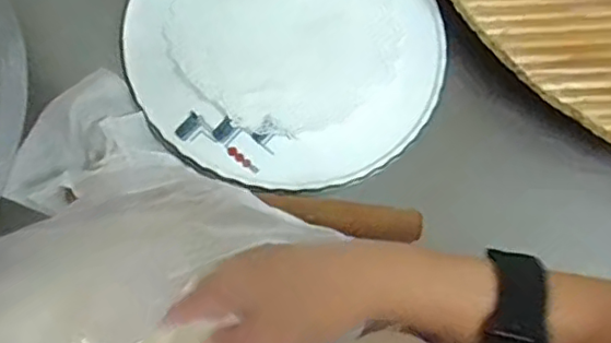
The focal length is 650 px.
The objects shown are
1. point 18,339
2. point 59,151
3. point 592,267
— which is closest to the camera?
point 18,339

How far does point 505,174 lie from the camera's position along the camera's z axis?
0.590m

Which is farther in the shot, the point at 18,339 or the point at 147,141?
the point at 147,141

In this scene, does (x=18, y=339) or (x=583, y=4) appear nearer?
(x=18, y=339)

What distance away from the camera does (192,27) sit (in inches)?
22.31

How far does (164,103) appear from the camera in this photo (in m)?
0.536

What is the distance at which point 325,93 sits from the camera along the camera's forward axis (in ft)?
1.800

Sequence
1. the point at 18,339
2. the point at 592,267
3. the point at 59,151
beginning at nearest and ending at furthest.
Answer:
the point at 18,339, the point at 59,151, the point at 592,267

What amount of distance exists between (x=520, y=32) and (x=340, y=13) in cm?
15.1

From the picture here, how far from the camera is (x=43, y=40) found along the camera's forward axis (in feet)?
2.852

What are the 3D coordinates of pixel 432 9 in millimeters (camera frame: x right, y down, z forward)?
(113, -145, 587)

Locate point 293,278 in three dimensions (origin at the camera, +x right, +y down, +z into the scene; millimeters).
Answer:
(-7, 55, 333)

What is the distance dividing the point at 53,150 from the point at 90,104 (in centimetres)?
4.9

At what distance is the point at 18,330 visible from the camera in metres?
0.353

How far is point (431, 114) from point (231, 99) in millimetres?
171

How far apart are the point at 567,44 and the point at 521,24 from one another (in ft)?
0.133

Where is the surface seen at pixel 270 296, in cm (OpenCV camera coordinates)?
(-1.9, 6.5, 33.7)

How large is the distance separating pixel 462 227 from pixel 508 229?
4.0 cm

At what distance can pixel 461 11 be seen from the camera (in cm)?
56.0

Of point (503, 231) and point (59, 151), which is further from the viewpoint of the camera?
point (503, 231)

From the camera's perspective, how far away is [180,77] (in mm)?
546

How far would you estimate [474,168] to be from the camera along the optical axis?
1.956 ft

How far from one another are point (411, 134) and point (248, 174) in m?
0.141
